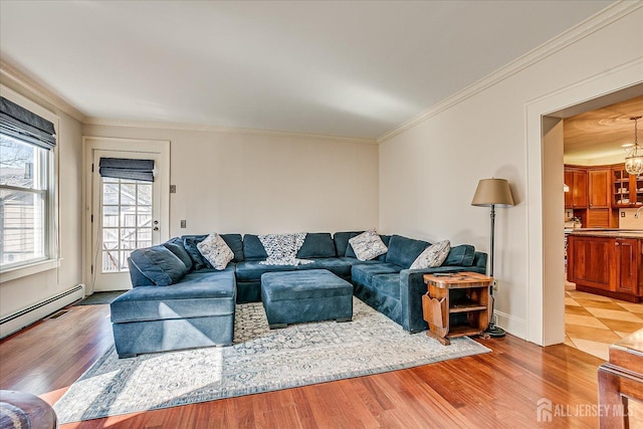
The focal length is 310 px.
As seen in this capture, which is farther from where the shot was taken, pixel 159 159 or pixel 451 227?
pixel 159 159

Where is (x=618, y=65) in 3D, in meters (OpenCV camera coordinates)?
(2.03, -1.02, 2.09)

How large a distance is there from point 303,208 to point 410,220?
5.77ft

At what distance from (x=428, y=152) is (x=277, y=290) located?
2741mm

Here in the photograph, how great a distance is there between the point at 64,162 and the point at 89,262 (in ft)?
4.74

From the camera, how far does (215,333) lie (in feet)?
8.44

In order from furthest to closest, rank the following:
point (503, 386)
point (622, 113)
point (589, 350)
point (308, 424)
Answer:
point (622, 113), point (589, 350), point (503, 386), point (308, 424)

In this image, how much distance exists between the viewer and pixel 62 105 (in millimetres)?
3807

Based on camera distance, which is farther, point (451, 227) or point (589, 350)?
point (451, 227)

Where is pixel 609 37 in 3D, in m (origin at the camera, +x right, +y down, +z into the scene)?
(2.02, -1.24, 2.14)

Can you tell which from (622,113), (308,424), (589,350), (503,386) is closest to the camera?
(308,424)

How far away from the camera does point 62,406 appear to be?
1801 mm

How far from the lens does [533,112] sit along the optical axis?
2.69 m

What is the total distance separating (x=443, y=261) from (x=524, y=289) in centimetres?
75

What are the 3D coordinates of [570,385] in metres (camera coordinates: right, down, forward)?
(1.64, 1.12, 2.01)

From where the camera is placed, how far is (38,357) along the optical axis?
245cm

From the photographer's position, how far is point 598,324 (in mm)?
3166

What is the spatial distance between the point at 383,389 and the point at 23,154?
13.8 ft

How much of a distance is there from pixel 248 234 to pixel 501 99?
3.72m

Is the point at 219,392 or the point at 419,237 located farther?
the point at 419,237

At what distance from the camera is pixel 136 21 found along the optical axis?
220cm

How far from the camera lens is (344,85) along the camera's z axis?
10.8 feet

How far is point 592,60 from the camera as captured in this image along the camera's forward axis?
7.38 feet
